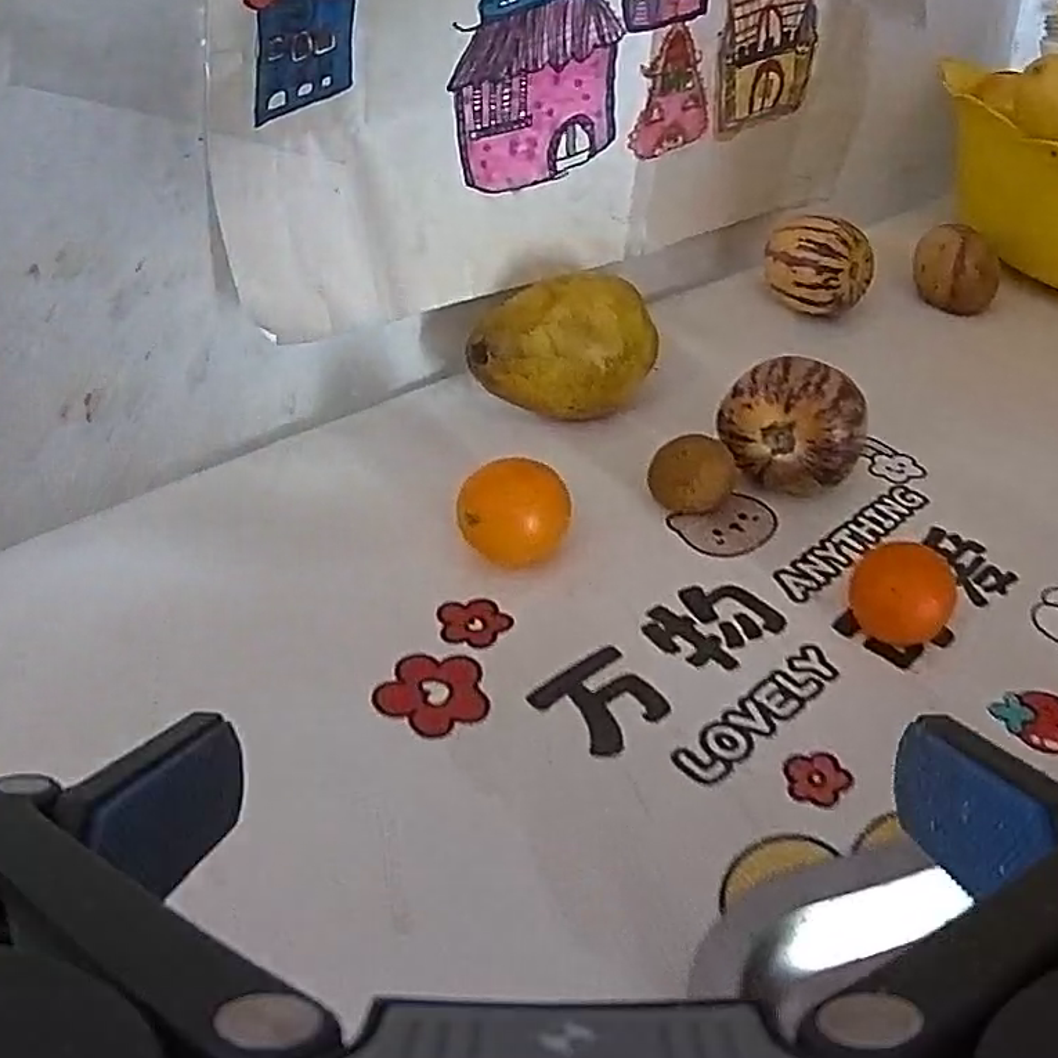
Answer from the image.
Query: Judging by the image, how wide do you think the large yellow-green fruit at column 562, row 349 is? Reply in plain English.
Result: Roughly 7.0 cm.
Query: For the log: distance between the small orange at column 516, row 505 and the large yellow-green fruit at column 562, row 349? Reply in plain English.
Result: Just about 7.8 cm.
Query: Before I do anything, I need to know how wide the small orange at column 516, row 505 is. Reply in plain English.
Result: About 3.5 cm.
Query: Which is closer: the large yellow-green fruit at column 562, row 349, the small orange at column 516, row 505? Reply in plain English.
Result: The nearer one is the small orange.
